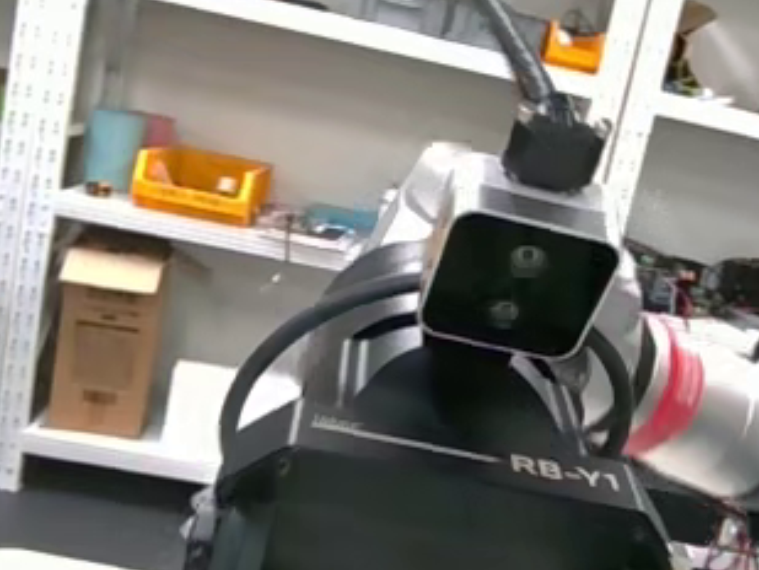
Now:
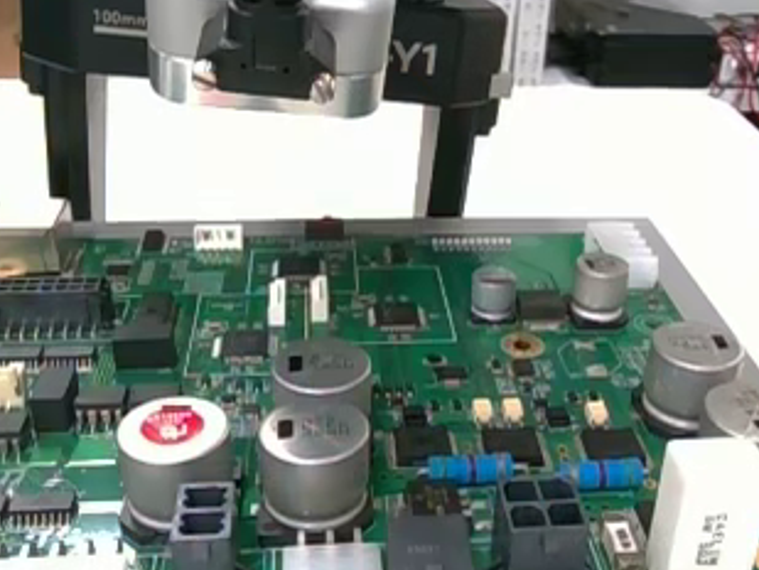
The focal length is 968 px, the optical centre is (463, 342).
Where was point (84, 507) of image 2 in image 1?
out of view
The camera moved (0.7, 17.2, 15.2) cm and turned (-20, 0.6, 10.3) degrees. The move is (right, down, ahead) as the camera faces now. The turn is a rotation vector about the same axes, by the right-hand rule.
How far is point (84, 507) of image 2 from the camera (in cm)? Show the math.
In image 1: out of view, so can't triangulate
Depth by eye ≈ 16.9 cm
